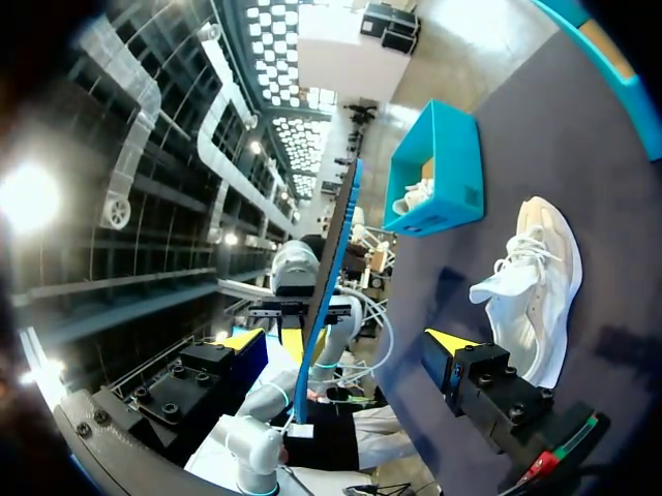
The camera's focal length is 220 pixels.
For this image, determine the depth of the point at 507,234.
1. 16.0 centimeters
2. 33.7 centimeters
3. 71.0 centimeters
2
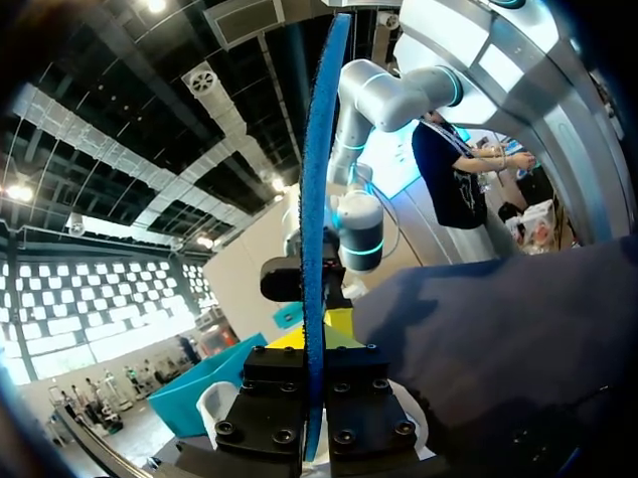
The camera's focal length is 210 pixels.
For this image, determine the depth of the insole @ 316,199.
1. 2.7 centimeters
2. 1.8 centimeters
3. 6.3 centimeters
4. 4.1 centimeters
3
